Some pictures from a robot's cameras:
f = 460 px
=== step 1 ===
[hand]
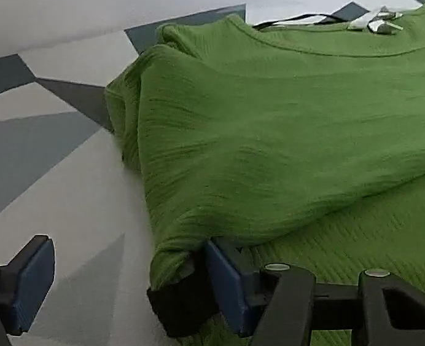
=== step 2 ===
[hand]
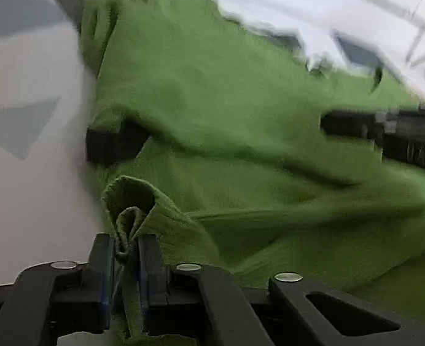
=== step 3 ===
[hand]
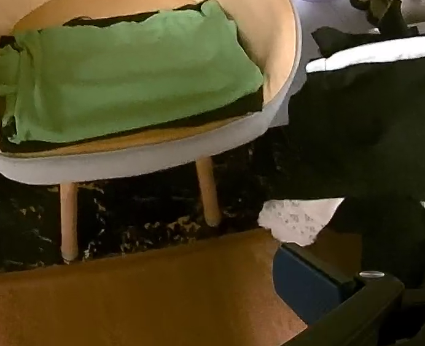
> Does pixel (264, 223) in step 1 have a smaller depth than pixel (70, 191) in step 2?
yes
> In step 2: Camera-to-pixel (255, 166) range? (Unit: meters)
0.27
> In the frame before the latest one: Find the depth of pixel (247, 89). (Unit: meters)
0.31
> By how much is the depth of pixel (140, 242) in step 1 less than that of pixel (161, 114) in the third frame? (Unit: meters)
0.48
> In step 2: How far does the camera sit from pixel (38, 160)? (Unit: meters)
0.22
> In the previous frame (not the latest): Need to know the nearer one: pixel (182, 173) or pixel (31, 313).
pixel (31, 313)
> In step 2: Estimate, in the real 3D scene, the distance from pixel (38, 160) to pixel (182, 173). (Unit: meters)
0.08
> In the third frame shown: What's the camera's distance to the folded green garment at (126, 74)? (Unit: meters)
0.69
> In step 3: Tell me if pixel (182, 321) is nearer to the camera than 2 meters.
yes
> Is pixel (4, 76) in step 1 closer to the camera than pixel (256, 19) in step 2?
yes
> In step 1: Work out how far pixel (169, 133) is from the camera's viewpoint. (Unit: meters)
0.21
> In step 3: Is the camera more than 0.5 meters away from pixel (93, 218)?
yes
